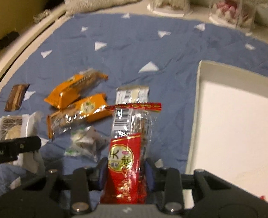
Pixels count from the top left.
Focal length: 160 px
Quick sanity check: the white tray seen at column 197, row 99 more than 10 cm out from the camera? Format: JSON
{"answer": true}
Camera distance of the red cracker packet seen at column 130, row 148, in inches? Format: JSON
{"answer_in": 5.1}
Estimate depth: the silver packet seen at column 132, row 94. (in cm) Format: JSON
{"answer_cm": 30.9}
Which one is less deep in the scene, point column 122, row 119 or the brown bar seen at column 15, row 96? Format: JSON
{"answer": "point column 122, row 119"}
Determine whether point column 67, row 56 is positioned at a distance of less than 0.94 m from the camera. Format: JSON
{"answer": true}
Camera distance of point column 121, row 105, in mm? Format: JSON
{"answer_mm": 155}
